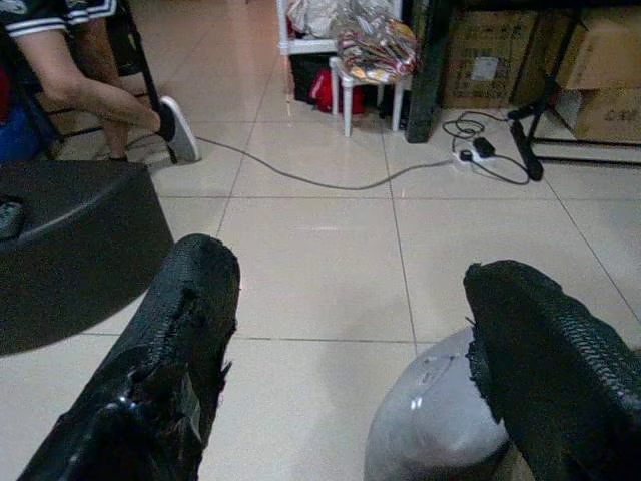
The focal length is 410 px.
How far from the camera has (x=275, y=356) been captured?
95.3 centimetres

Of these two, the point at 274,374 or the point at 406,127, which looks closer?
the point at 274,374

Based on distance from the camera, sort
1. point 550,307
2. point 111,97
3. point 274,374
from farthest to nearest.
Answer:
point 111,97 > point 274,374 > point 550,307

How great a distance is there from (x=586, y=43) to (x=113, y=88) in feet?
4.864

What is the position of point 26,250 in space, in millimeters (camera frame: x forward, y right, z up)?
(835, -603, -26)

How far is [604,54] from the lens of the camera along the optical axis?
4.405 ft

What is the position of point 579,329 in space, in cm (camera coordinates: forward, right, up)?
(6.6, 4.2, -1.5)

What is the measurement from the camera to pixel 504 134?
5.186 feet

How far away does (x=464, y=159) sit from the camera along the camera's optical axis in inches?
55.25

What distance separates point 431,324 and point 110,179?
828 millimetres

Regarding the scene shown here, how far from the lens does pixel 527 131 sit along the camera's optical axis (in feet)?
5.197

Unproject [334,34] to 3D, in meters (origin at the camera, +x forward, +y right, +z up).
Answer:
(1.577, 0.051, 0.784)

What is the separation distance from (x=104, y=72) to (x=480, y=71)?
1361 mm

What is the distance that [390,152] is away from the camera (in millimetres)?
1515

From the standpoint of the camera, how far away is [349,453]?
2.635ft

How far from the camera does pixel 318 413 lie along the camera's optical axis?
33.81 inches

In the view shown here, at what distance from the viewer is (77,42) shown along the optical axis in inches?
43.64

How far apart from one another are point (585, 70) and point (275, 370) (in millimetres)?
1395

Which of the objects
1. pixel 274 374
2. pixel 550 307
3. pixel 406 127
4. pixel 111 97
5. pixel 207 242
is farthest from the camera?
pixel 406 127

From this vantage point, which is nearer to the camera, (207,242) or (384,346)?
(207,242)

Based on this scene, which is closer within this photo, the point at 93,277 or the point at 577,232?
the point at 93,277

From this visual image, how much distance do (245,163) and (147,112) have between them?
366 millimetres

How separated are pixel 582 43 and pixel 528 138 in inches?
12.86
